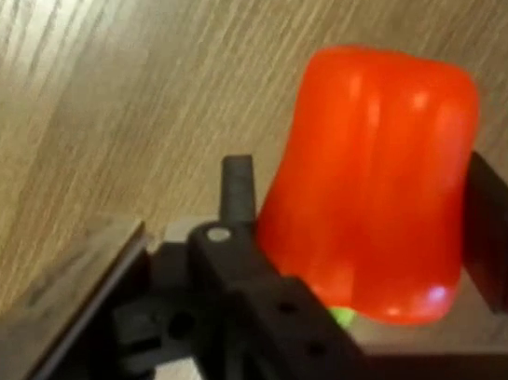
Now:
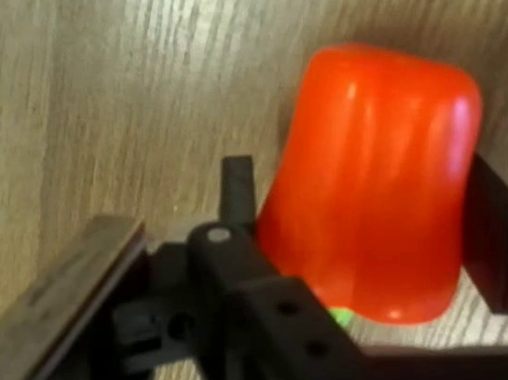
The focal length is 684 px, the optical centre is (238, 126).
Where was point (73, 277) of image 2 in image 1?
on the gripper
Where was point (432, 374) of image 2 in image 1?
on the gripper
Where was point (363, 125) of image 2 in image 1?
moved
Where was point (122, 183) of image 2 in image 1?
[94, 194]
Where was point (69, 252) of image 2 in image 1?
on the gripper
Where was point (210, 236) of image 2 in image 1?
on the gripper
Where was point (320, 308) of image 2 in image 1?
on the gripper
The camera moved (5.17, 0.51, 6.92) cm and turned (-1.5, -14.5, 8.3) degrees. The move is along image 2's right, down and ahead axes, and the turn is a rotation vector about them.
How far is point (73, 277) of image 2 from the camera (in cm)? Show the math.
Same point in image 1: it moves with the camera, so can't triangulate
Depth by eye: about 11.1 cm
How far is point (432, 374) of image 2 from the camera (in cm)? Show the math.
Same point in image 1: it moves with the camera, so can't triangulate
Depth by eye: about 9.2 cm
